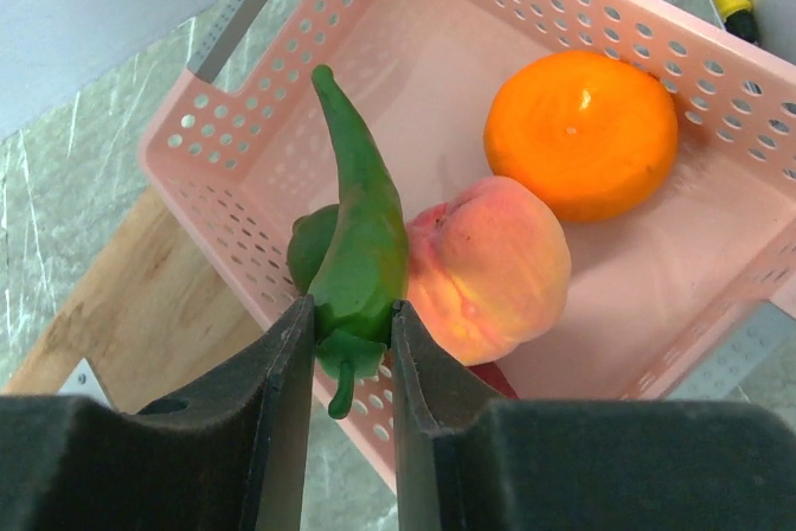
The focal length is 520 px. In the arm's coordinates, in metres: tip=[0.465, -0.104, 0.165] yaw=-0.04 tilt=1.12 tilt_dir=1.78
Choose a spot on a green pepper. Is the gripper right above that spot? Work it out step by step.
Green pepper: at (359, 282)
Spot straight below the gripper: (354, 308)
Gap right in the image ≈ 0.002 m
Gap up in the image ≈ 0.007 m
Image right, in the arm's axes = (cos(yaw), sin(yaw)) = (cos(-0.04), sin(-0.04)) = (0.999, -0.040)
Image up, in the arm's axes = (-sin(yaw), cos(yaw)) = (0.040, 0.999)
Move = gap right × image right + gap up × image up = 0.002 × (0.999, -0.040) + 0.007 × (0.040, 0.999) = (0.002, 0.007) m
New position = tip + move = (0.465, -0.104) + (0.002, 0.007) = (0.467, -0.097) m
Length of the move = √(0.002² + 0.007²) = 0.007 m
Lined up (within 0.02 m)? 0.007 < 0.02, so yes
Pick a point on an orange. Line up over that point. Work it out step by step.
Orange: at (583, 127)
Spot straight below the gripper: (354, 308)
Gap right in the image ≈ 0.058 m
Gap up in the image ≈ 0.080 m
Image right, in the arm's axes = (cos(yaw), sin(yaw)) = (cos(-0.04), sin(-0.04)) = (0.999, -0.040)
Image up, in the arm's axes = (-sin(yaw), cos(yaw)) = (0.040, 0.999)
Move = gap right × image right + gap up × image up = 0.058 × (0.999, -0.040) + 0.080 × (0.040, 0.999) = (0.061, 0.078) m
New position = tip + move = (0.465, -0.104) + (0.061, 0.078) = (0.526, -0.026) m
Length of the move = √(0.061² + 0.078²) = 0.099 m
Lined up before the move (within 0.02 m)? 0.099 ≥ 0.02, so no
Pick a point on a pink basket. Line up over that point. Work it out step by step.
Pink basket: at (746, 235)
Spot straight below the gripper: (354, 308)
Gap right in the image ≈ 0.120 m
Gap up in the image ≈ 0.038 m
Image right, in the arm's axes = (cos(yaw), sin(yaw)) = (cos(-0.04), sin(-0.04)) = (0.999, -0.040)
Image up, in the arm's axes = (-sin(yaw), cos(yaw)) = (0.040, 0.999)
Move = gap right × image right + gap up × image up = 0.120 × (0.999, -0.040) + 0.038 × (0.040, 0.999) = (0.121, 0.033) m
New position = tip + move = (0.465, -0.104) + (0.121, 0.033) = (0.586, -0.071) m
Length of the move = √(0.121² + 0.033²) = 0.125 m
Lined up before the move (within 0.02 m)? 0.125 ≥ 0.02, so no
